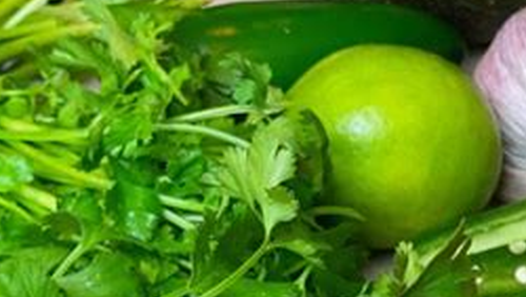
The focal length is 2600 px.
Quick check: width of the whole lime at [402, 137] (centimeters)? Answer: It's about 5.5 centimeters across.
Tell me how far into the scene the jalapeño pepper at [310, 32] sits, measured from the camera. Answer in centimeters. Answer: Roughly 74.9 centimeters.
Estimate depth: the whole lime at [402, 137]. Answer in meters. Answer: 0.692 meters or so.
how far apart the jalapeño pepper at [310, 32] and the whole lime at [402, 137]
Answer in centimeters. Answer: roughly 7.0 centimeters
